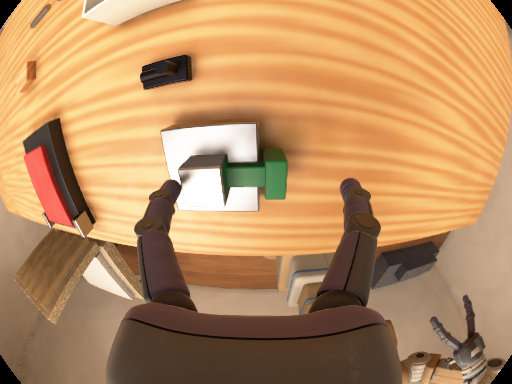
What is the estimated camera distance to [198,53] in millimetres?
132

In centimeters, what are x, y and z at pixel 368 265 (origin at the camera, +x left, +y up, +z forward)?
(-4.5, -3.0, 6.0)

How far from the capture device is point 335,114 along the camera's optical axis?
16.0cm

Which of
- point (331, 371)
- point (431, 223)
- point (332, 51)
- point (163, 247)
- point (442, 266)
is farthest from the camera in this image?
point (442, 266)

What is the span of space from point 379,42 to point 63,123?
1.409ft

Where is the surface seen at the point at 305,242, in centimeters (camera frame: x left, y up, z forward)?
(-7.1, -7.2, 24.7)

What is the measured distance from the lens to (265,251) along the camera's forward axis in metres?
0.26

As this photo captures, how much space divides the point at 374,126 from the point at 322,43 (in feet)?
0.34

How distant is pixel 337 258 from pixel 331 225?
0.18m

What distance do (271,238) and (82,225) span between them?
0.32m

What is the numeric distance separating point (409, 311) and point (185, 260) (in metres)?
2.32

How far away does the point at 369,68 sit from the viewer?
0.13 m

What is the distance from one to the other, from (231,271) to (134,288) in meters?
0.83

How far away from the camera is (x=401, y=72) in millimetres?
125

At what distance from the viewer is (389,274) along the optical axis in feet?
4.27

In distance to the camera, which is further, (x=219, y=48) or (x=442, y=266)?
(x=442, y=266)

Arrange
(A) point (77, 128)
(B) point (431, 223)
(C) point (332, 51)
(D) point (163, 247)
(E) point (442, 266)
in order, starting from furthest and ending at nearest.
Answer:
(E) point (442, 266), (B) point (431, 223), (A) point (77, 128), (C) point (332, 51), (D) point (163, 247)

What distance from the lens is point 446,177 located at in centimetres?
18.5

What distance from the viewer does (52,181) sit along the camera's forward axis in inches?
6.22

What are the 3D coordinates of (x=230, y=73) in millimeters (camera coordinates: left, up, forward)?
(24, 110, 143)

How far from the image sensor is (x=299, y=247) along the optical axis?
0.829 feet

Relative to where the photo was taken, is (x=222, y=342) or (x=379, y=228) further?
(x=379, y=228)

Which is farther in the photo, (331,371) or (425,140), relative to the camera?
(425,140)
